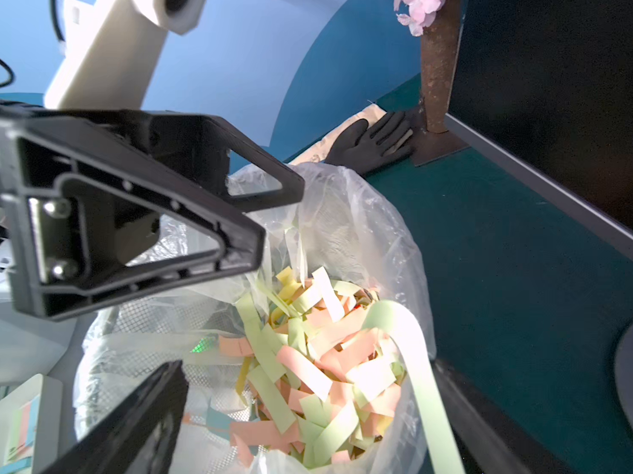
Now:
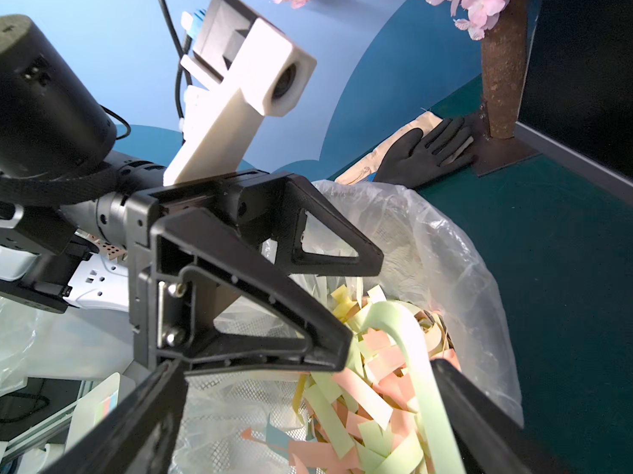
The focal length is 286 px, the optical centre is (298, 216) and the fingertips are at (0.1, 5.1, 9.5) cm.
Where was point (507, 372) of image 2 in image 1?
[426, 329]
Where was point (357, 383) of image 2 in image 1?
[299, 360]
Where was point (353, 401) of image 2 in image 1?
[296, 378]
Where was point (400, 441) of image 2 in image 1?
[338, 411]
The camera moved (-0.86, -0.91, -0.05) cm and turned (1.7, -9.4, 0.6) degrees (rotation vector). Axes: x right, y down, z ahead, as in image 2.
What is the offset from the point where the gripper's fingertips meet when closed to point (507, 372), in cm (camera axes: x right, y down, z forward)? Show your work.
In image 1: (426, 329)
Lens distortion: small, but non-square pixels can throw off triangulation
Estimated depth ≈ 13.3 cm
Right of the camera ≈ 9.7 cm
Down from the camera ≈ 6.8 cm
From the fingertips = (right, down, depth) - fingertips = (9.7, 6.8, 13.3) - (0.1, 5.1, 9.5) = (9.6, 1.7, 3.8) cm
Between the fingers? no
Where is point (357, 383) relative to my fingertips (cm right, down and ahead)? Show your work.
In image 1: (299, 360)
Lens distortion: small, but non-square pixels can throw off triangulation
Estimated depth ≈ 30.5 cm
Right of the camera ≈ 6.3 cm
Down from the camera ≈ 16.6 cm
From the fingertips = (right, down, depth) - fingertips = (6.3, 16.6, 30.5) - (0.1, 5.1, 9.5) = (6.2, 11.5, 21.0) cm
Between the fingers? no
